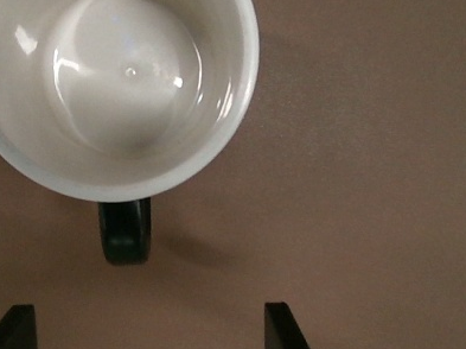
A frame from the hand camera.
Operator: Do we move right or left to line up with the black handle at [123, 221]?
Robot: Left
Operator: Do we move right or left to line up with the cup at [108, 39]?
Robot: Left
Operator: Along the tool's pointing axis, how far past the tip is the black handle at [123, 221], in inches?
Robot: About 0.7 inches
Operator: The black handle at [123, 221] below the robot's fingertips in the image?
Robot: No
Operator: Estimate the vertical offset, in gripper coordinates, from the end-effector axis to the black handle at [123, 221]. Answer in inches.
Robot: Up: 1.2 inches
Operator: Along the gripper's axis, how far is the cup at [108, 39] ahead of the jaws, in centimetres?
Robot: About 7.4 centimetres
